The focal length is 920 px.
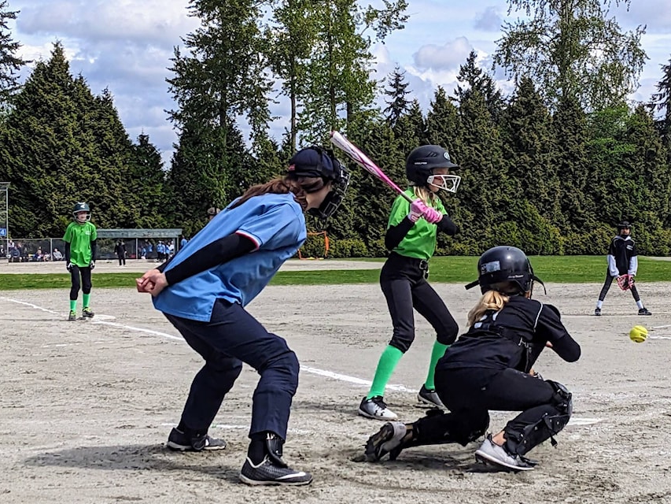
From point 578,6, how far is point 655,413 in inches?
2097

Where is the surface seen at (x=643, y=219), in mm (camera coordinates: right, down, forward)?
(22373, -2375, 66359)

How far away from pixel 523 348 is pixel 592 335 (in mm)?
7919

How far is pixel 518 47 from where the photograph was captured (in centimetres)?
5705

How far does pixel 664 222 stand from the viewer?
68.4 m

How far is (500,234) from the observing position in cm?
6355

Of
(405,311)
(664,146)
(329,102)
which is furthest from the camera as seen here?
(664,146)

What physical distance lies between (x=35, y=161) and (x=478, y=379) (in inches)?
2357

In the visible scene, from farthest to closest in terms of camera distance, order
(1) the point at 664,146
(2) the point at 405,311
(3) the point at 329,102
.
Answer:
(1) the point at 664,146, (3) the point at 329,102, (2) the point at 405,311

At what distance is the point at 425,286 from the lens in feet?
23.3

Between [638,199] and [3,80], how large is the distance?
49.1 m

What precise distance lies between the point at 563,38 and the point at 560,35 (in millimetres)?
412

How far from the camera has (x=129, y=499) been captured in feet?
14.6

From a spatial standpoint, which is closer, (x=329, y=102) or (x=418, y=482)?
(x=418, y=482)

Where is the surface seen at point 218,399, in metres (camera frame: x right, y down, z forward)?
(-0.69, 0.87, 5.43)

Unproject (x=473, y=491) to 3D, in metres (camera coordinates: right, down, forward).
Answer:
(0.70, 1.21, 4.62)

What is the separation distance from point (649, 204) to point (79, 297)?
54.5 metres

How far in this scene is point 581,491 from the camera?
4595 millimetres

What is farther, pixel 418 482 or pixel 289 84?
pixel 289 84

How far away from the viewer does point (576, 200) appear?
6581cm

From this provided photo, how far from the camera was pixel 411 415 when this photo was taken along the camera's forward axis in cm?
677

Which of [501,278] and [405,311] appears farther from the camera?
[405,311]

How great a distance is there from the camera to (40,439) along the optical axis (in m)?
5.93
